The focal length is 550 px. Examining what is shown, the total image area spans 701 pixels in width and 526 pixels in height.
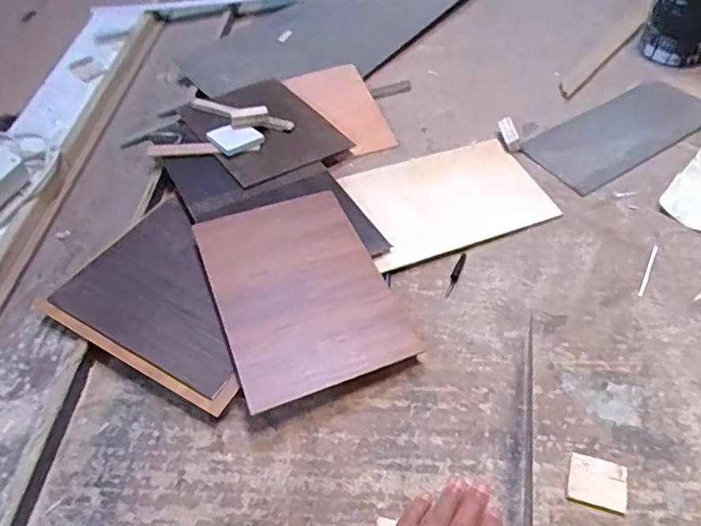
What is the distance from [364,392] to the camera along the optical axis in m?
0.557

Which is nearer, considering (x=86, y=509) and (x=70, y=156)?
(x=86, y=509)

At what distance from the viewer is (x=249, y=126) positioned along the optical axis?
765 millimetres

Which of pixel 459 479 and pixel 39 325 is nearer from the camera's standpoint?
pixel 459 479

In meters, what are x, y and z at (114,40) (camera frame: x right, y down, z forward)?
(-0.439, -0.414, 1.033)

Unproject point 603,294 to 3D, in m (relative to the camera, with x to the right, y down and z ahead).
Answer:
(0.279, 0.034, 0.611)

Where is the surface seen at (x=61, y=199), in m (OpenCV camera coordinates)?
(-0.385, -0.084, 0.738)

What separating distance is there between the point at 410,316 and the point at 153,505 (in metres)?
0.309

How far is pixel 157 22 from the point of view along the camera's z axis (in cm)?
100.7

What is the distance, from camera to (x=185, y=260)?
0.628 m

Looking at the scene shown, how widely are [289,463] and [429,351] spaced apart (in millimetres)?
178

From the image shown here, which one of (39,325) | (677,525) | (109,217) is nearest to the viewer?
(677,525)

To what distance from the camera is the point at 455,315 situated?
1.991ft

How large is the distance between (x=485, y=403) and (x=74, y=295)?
45.0 cm

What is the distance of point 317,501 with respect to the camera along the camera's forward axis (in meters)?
0.493

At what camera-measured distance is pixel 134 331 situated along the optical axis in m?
0.583

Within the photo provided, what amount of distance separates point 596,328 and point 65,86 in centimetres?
89.4

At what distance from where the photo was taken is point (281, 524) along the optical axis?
48.2cm

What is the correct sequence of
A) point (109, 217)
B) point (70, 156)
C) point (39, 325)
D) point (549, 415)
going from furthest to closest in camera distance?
point (70, 156), point (109, 217), point (39, 325), point (549, 415)

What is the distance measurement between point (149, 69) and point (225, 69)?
0.127 meters

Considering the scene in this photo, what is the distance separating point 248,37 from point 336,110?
0.287 meters

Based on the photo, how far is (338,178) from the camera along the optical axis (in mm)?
726
